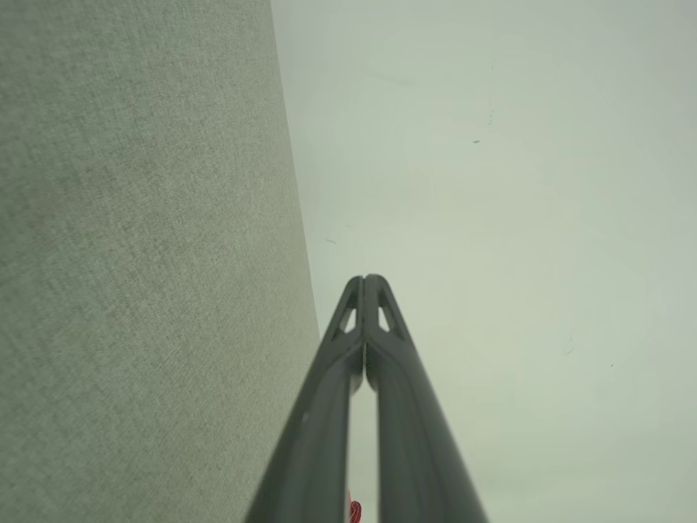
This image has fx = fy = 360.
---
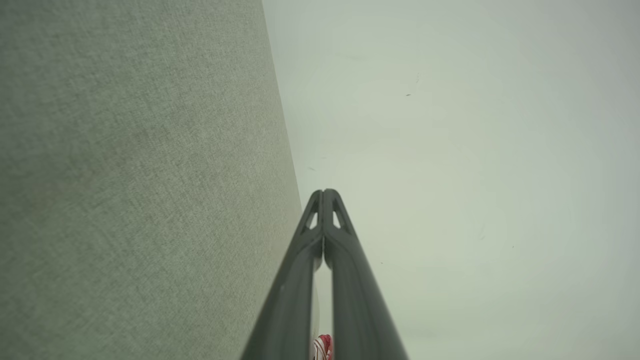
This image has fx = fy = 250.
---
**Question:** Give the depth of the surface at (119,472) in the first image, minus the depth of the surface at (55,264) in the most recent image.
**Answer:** 6.4 cm.

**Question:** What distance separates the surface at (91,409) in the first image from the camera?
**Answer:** 15.9 cm.

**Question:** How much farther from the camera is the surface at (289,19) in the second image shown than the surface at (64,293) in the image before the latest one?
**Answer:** 33.2 cm.

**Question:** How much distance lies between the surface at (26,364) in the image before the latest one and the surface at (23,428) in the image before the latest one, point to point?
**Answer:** 2.5 cm.

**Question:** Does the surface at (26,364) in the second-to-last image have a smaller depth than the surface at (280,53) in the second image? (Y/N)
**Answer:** Y.

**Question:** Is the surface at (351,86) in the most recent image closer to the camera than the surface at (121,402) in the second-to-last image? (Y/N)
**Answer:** N.

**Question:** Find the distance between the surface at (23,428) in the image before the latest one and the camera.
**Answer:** 13.0 cm.

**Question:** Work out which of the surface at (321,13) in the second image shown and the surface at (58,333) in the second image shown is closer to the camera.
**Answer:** The surface at (58,333) in the second image shown.

